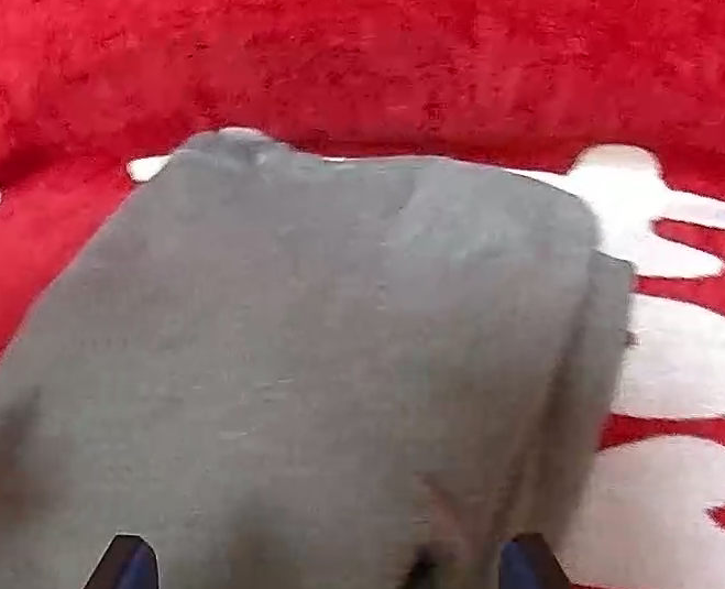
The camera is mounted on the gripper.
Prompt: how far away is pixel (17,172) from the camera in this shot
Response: 0.43 meters.

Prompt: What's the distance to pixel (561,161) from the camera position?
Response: 0.31 meters.

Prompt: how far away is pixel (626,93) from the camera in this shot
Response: 0.25 meters.

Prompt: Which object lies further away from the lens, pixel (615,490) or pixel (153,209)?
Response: Pixel (153,209).

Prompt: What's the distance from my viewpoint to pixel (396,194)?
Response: 0.27 meters.

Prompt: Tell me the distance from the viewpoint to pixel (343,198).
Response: 0.28 meters.

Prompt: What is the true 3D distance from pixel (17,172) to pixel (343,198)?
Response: 0.29 meters.

